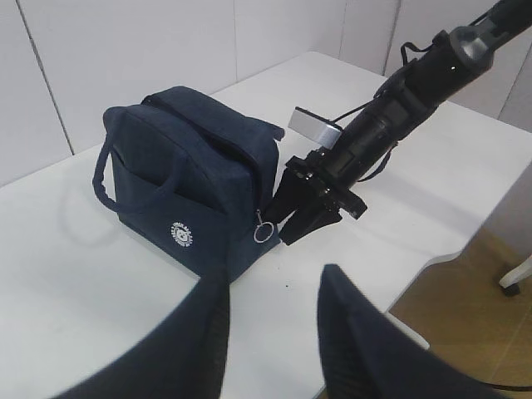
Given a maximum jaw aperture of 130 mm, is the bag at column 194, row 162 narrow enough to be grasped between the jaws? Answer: No.
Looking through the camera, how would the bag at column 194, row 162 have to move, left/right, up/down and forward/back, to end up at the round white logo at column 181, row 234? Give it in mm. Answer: Left: 28 mm, down: 84 mm and forward: 67 mm.
